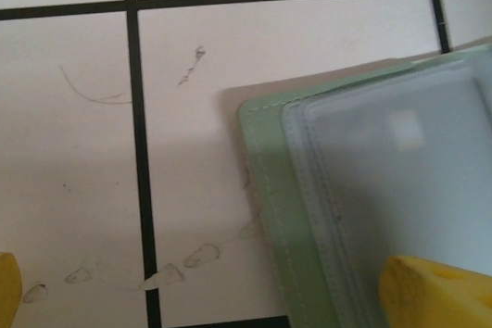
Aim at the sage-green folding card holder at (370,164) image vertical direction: up
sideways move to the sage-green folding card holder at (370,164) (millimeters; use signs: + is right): 51
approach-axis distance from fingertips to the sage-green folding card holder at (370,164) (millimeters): 26
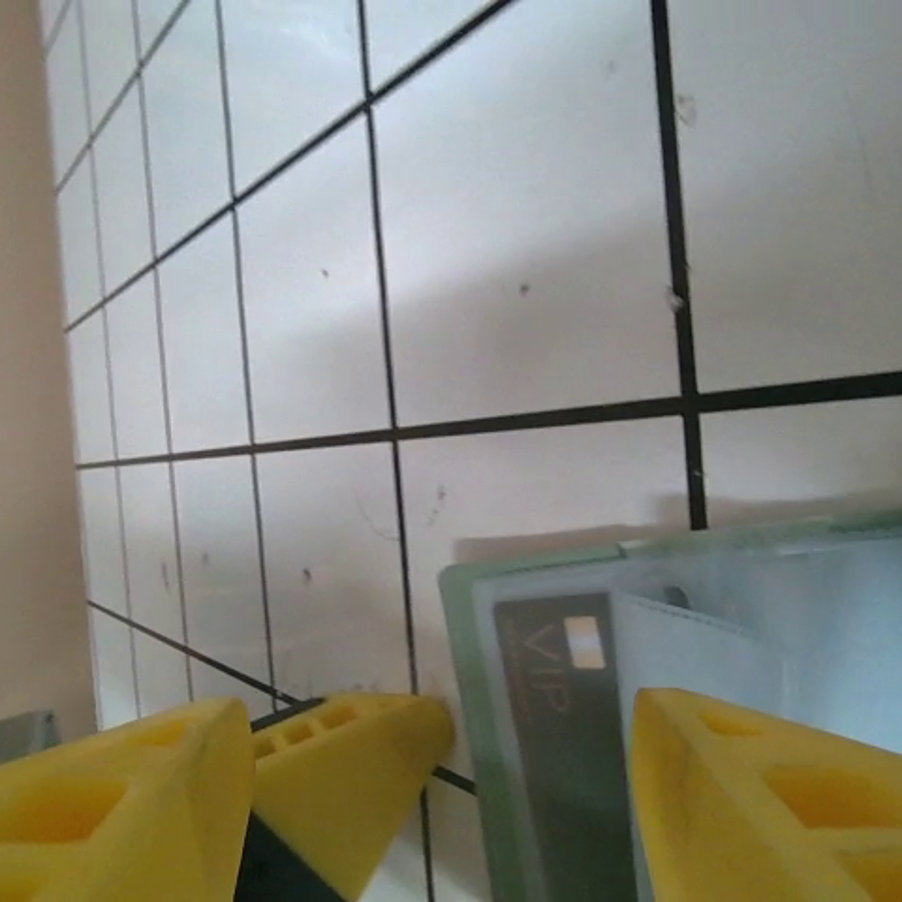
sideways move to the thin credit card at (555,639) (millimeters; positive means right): 28
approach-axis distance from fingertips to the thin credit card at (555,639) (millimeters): 65
